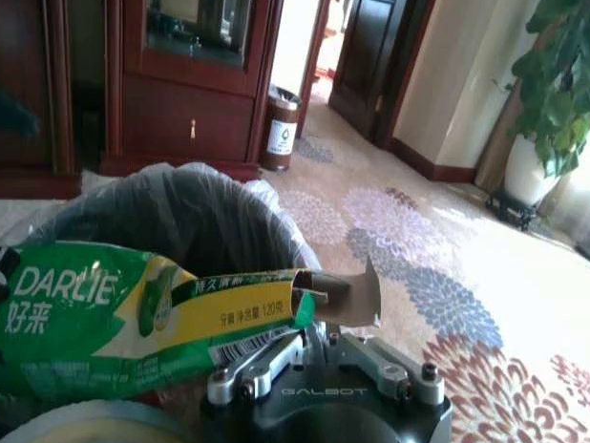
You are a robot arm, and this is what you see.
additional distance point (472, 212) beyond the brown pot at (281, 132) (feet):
2
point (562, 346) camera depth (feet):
4
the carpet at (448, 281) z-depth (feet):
4
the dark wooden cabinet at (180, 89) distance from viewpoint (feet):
4
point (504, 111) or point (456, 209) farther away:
point (504, 111)
